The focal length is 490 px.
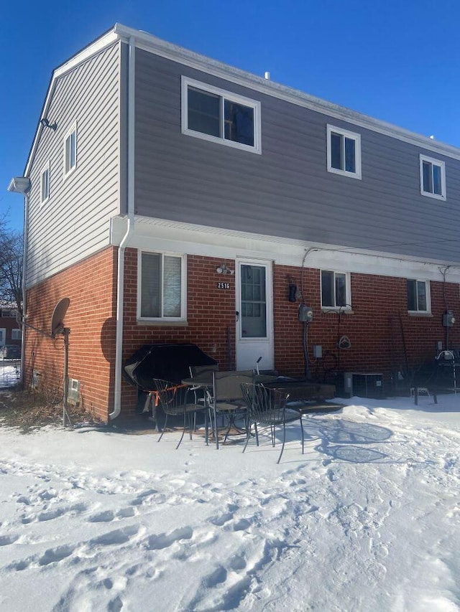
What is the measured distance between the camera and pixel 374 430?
6.65 meters

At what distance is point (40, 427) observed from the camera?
7.88m

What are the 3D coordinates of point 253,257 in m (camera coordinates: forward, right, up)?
(9.37, 0.44, 0.91)

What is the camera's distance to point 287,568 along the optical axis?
9.99 feet

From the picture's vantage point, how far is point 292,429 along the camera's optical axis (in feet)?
22.2

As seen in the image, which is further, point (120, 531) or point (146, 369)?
point (146, 369)

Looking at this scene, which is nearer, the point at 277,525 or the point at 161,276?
the point at 277,525

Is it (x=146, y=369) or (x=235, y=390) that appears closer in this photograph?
(x=235, y=390)

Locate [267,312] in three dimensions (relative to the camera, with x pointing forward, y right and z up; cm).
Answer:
(954, 73, -12)

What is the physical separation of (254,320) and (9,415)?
497cm

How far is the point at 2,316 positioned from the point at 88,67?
145 feet

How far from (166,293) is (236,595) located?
238 inches

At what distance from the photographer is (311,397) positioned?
28.4ft

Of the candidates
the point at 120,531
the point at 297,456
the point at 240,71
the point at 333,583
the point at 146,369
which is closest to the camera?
the point at 333,583

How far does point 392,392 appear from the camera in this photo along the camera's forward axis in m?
10.6

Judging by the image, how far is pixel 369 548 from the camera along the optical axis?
3365 millimetres

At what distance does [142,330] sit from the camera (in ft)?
26.3

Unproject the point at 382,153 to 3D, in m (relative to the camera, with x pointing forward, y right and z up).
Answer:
(11.32, 3.50, 3.51)

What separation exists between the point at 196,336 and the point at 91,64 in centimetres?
562

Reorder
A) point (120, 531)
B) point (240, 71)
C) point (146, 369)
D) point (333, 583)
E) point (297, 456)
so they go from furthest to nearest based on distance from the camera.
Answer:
1. point (240, 71)
2. point (146, 369)
3. point (297, 456)
4. point (120, 531)
5. point (333, 583)

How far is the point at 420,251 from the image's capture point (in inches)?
465

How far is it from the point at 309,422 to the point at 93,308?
4182 millimetres

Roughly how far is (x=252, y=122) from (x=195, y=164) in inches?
67.4
